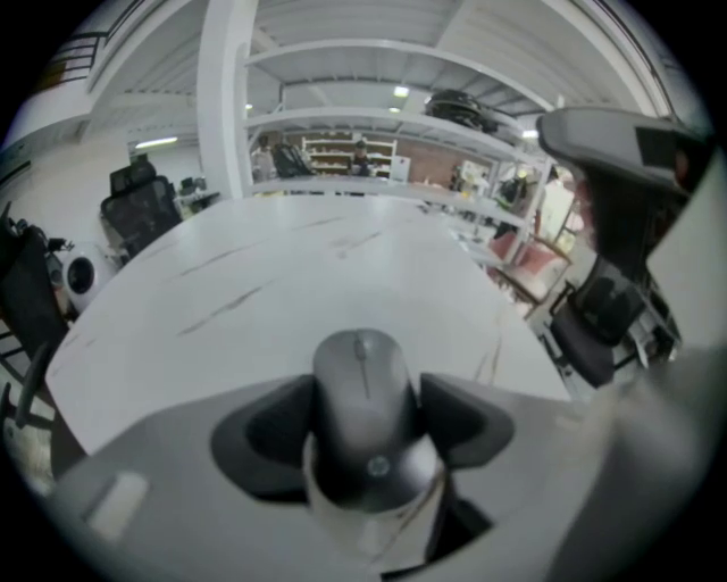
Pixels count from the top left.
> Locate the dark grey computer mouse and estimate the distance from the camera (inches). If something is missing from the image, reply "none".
(361, 391), 2.5 inches
